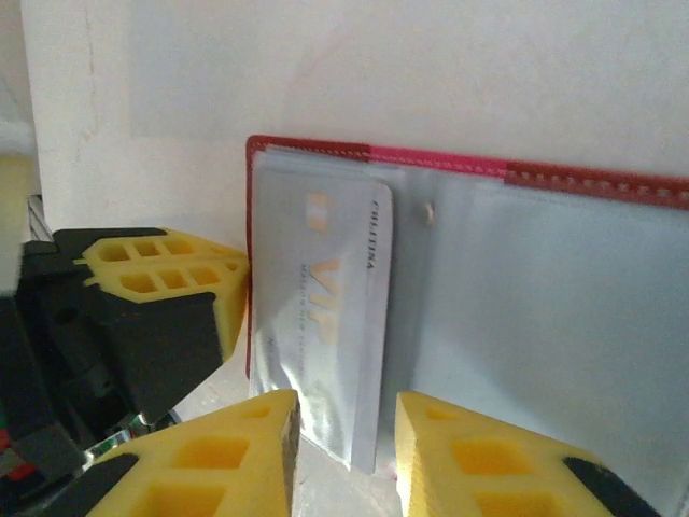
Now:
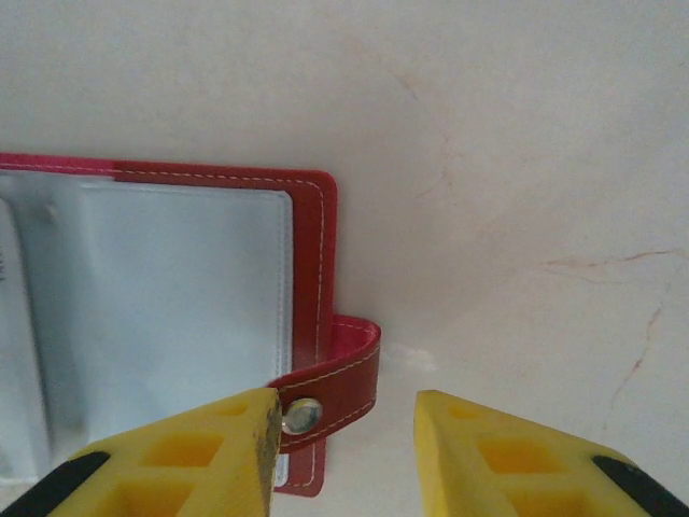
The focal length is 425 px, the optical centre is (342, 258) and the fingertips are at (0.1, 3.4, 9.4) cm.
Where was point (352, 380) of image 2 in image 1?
out of view
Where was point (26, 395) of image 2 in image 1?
[365, 380]
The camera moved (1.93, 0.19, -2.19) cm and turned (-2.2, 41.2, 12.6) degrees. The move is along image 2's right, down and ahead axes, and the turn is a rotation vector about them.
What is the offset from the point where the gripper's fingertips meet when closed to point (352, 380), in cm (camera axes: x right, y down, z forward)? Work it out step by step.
Match in image 1: out of view, so can't triangulate
Depth ~ 10.9 cm
Right of the camera = (x - centre x) * depth / focal length = (352 - 342) * 10.9 / 425 = 0.3 cm
Down from the camera = (y - centre y) * depth / focal length = (380 - 258) * 10.9 / 425 = 3.1 cm
From the fingertips = (right, down, depth) - fingertips = (0.3, 3.1, 10.9) - (0.1, 3.4, 9.4) = (0.2, -0.3, 1.5) cm
Between the fingers? maybe
